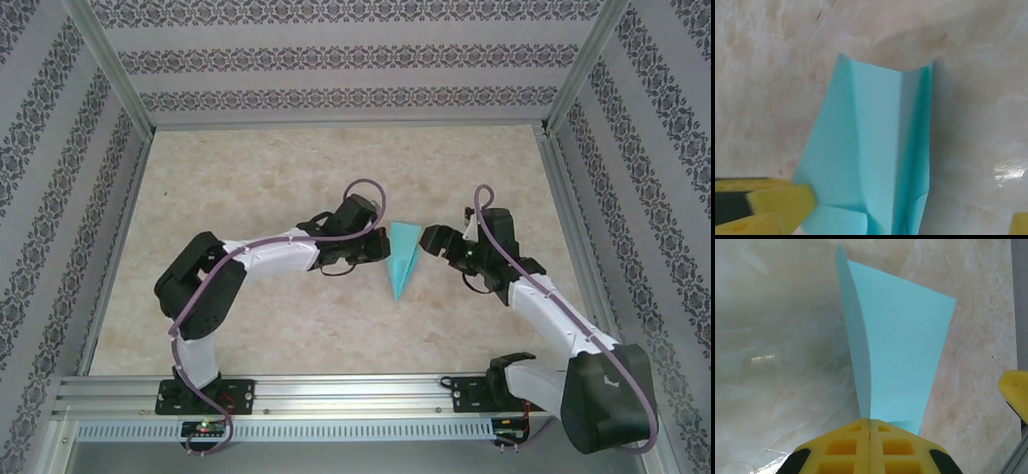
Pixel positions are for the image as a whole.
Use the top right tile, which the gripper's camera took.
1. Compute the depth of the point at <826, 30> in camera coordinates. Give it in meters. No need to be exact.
0.30 m
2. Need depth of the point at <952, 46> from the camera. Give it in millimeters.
200 mm
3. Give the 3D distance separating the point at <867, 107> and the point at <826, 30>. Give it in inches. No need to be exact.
6 in
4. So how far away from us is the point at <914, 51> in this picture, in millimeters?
222 mm
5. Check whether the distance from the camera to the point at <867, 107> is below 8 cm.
no
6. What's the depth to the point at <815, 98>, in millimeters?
300 mm
